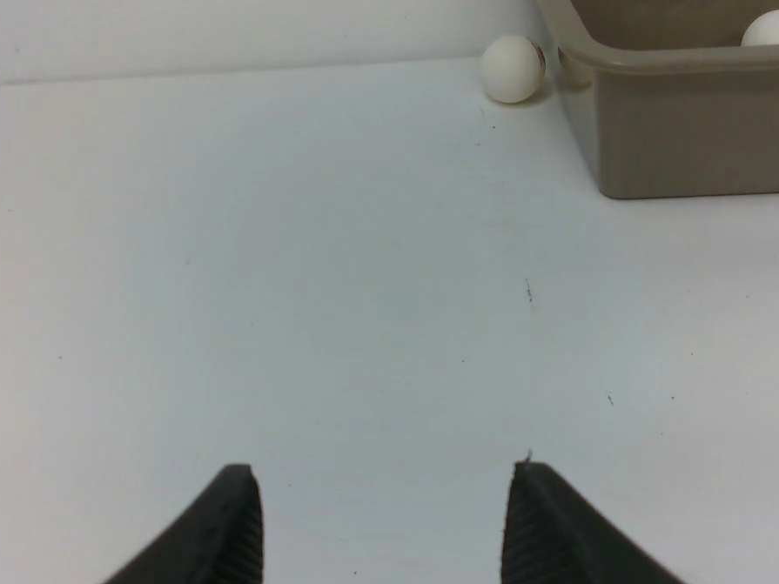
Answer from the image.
How wide is the ball seen at (512, 69) from the gripper's point of view, in cm? A rough figure will do.
4
Say the depth of the ball seen at (512, 69). I need it in cm. A rough figure will do.
50
